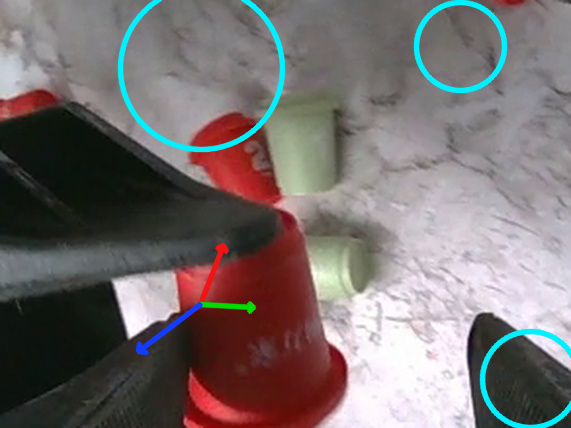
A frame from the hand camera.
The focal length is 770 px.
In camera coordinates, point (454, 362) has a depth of 0.31 metres.
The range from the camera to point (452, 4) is 0.31 metres.
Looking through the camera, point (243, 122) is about 0.35 metres away.
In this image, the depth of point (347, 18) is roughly 0.34 metres.
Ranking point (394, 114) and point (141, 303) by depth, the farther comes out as point (141, 303).
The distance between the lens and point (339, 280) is 0.32 metres.
